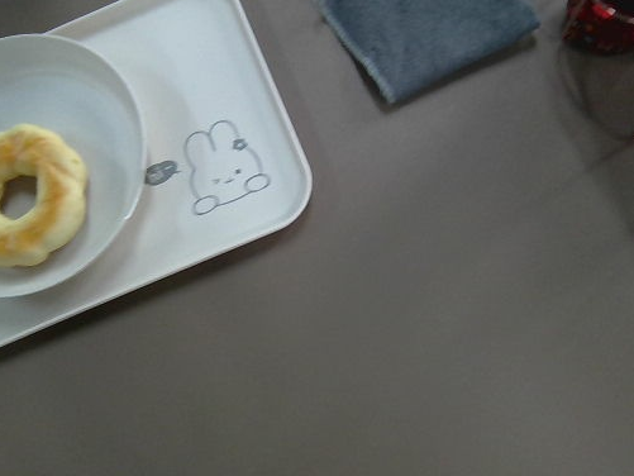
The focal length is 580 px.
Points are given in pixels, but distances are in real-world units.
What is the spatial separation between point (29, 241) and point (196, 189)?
12.1cm

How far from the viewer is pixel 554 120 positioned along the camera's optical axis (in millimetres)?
421

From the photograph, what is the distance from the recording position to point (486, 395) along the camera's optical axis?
384mm

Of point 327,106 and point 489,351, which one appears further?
point 327,106

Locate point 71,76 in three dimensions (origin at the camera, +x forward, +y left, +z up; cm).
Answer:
(45.1, 18.9, 12.4)

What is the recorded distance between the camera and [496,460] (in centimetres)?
37.5

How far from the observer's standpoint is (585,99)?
0.42 metres

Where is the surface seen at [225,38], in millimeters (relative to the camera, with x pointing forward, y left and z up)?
(455, 70, 153)

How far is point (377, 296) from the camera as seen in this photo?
15.93 inches

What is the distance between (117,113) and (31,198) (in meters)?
0.09

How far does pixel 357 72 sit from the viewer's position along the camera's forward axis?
0.44 meters

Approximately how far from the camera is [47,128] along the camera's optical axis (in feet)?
1.47

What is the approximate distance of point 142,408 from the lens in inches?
15.83

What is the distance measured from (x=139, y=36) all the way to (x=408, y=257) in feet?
0.89

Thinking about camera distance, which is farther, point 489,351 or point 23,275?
point 23,275

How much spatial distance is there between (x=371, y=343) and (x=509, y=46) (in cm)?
23.8

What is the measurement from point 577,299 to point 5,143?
41.3cm

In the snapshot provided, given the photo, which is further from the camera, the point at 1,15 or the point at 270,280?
the point at 1,15

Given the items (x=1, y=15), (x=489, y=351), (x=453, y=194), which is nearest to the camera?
(x=489, y=351)

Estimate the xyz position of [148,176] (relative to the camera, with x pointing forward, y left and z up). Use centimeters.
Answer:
(43.7, 12.6, 4.6)

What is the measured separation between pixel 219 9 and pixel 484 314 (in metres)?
0.30

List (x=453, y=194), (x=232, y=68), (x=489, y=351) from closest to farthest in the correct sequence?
(x=489, y=351) < (x=453, y=194) < (x=232, y=68)

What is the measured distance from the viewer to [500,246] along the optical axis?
40.5 cm
